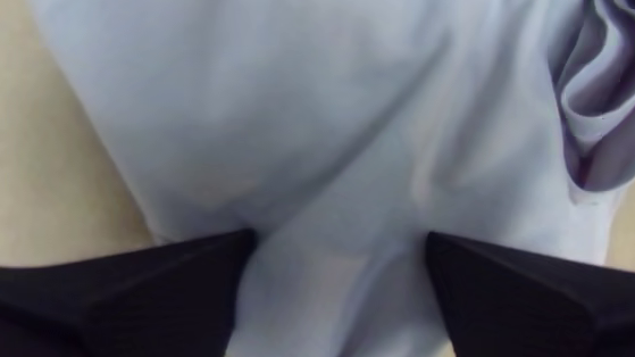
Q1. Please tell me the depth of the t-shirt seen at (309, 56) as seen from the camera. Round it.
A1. About 10 cm.

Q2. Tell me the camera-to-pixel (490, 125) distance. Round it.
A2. Roughly 11 cm.

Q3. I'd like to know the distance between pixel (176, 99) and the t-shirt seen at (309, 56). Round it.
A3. It comes to 4 cm.

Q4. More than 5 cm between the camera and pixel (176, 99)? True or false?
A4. True.

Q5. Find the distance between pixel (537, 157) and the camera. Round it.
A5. Close to 11 cm.

